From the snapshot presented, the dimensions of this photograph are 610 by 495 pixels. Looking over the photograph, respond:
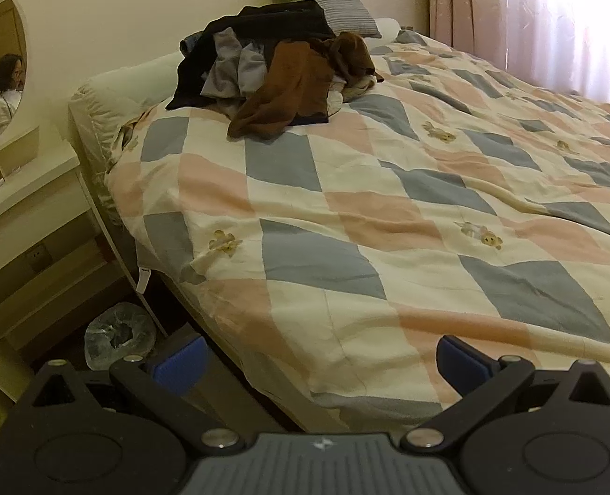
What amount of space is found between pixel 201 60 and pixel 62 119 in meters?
0.578

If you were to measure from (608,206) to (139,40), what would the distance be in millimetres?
1373

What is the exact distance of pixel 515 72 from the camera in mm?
1623

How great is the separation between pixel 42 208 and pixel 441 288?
0.861m

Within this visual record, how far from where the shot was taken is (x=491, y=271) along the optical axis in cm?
37.9

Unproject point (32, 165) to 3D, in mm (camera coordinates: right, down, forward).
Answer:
(-781, -235, 750)

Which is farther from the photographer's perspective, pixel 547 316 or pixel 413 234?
pixel 413 234

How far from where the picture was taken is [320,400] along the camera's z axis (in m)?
0.327

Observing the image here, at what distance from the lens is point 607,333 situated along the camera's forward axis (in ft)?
0.878

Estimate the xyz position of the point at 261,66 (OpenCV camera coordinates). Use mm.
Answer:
(-92, -365, 634)

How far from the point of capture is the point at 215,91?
2.281 ft

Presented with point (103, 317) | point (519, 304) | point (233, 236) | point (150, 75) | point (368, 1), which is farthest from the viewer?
point (368, 1)

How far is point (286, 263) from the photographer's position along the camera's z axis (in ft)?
1.363

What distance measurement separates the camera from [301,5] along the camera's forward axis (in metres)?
0.668

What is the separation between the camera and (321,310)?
35.2 centimetres

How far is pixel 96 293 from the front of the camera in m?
1.173

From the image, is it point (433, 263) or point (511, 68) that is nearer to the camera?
point (433, 263)

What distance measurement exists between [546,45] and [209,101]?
189.9cm

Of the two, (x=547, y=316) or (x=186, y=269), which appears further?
(x=186, y=269)

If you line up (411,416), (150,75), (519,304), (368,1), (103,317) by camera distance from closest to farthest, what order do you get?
1. (411,416)
2. (519,304)
3. (150,75)
4. (103,317)
5. (368,1)

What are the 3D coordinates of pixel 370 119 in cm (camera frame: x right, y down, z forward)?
(13.3, -26.6, 68.2)

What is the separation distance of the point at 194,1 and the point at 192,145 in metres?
0.814

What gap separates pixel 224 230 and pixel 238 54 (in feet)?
1.380
